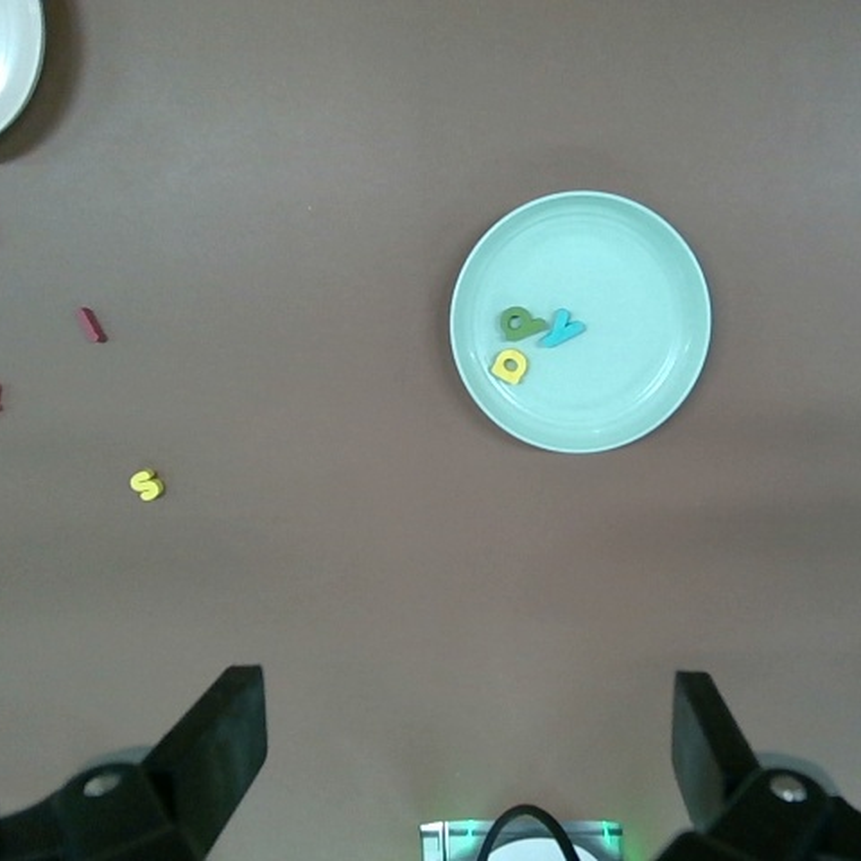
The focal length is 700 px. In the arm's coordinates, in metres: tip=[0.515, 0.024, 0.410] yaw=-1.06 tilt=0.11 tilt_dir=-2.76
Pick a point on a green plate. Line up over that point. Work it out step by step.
Green plate: at (634, 341)
Where the gripper would land: (509, 395)
Error right in the image ≈ 0.100 m
Error up in the image ≈ 0.041 m
Image right, in the arm's axes = (cos(yaw), sin(yaw)) = (cos(-1.06), sin(-1.06)) = (0.489, -0.872)
Image up, in the arm's axes = (-sin(yaw), cos(yaw)) = (0.872, 0.489)
Move = error right · image right + error up · image up = 0.100 · (0.489, -0.872) + 0.041 · (0.872, 0.489) = (0.085, -0.067) m
Goal = tip + move = (0.515, 0.024) + (0.085, -0.067) = (0.600, -0.043) m
Distance to move = √(0.085² + (-0.067)²) = 0.108 m
Lined up to begin with (within 0.02 m)? 0.108 ≥ 0.02, so no
